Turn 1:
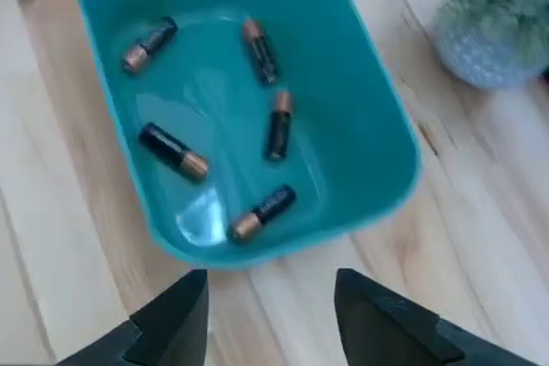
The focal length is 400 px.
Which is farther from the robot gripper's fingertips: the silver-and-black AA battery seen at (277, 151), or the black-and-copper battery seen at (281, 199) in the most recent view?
the silver-and-black AA battery
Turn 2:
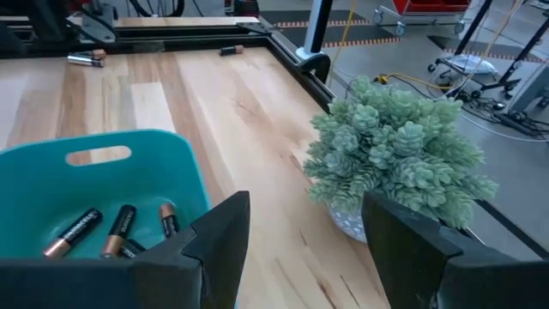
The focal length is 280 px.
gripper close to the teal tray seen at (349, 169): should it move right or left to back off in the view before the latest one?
left
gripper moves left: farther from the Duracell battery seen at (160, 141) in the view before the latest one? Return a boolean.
false
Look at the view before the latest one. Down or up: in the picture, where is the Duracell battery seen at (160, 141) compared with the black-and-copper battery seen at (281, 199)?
up
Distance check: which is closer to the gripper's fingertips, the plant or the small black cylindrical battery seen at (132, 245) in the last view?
the plant
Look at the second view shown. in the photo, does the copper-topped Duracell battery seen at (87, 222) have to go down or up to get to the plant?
up
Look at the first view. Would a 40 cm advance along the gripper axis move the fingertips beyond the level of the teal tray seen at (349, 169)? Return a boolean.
true
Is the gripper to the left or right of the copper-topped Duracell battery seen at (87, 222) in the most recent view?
right
